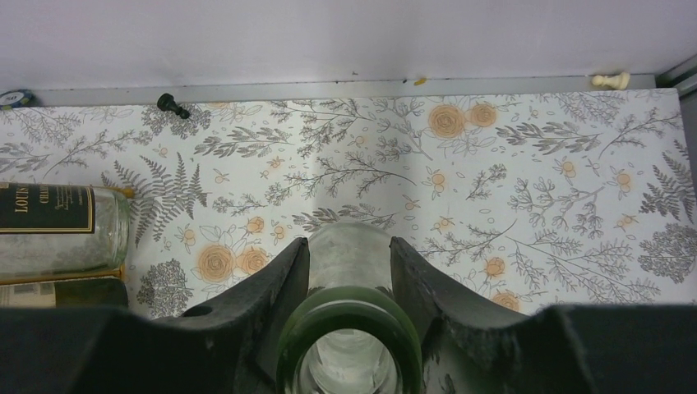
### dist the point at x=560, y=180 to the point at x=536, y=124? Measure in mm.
67 millimeters

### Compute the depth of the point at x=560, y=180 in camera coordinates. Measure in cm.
37.4 centimeters

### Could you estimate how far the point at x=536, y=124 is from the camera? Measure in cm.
38.5 centimeters

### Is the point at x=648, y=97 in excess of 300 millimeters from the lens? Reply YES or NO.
YES

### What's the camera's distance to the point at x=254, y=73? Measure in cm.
39.3 centimeters

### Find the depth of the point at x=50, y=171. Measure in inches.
15.7 inches

